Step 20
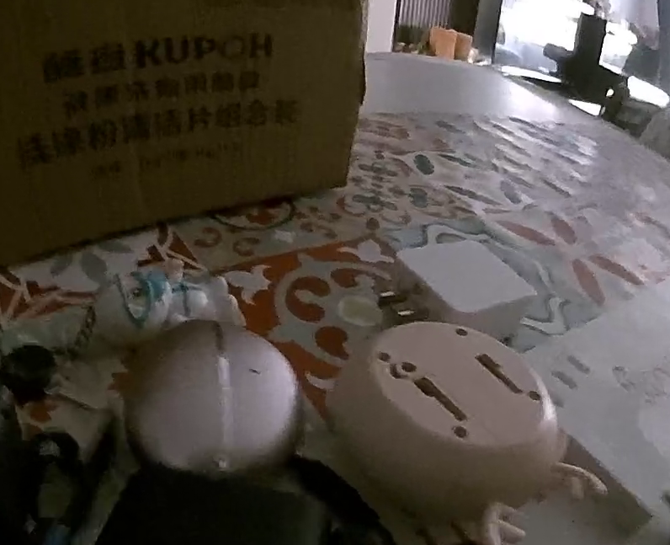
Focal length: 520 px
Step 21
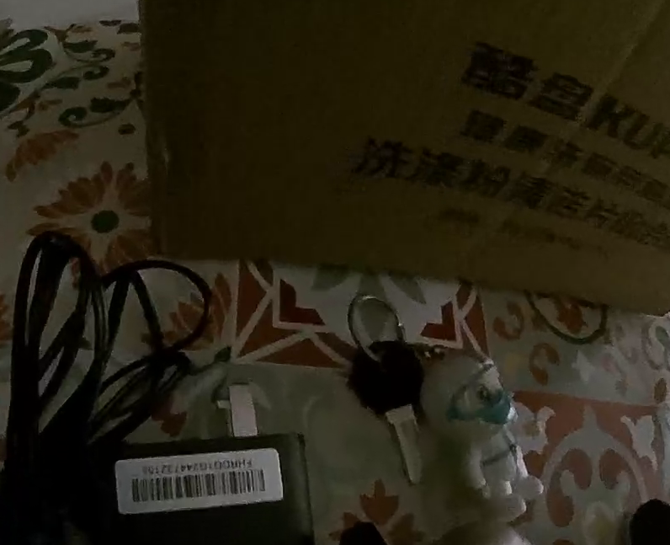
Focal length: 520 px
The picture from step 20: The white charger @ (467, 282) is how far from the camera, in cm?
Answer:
21.0
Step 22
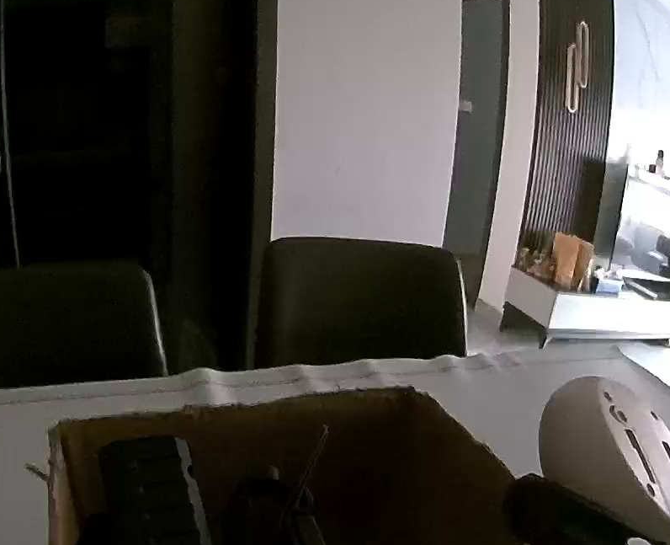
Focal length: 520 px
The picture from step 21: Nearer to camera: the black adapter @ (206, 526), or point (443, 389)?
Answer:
black adapter @ (206, 526)
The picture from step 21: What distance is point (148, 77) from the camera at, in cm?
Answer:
10.2
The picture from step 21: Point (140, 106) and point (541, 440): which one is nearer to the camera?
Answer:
point (541, 440)
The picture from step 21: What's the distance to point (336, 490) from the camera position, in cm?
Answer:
13.9
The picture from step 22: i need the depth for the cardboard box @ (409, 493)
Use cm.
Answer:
33.4
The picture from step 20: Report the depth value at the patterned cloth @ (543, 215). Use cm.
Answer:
35.6
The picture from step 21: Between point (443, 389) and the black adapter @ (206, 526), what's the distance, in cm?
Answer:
7.8
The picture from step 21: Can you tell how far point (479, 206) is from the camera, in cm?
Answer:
14.8
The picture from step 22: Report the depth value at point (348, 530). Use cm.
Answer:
35.5
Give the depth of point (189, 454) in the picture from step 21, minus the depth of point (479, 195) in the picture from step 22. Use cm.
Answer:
-313.8
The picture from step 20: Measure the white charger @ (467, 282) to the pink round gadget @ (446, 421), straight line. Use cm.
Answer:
9.3
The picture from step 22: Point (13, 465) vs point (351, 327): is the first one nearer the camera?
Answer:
yes
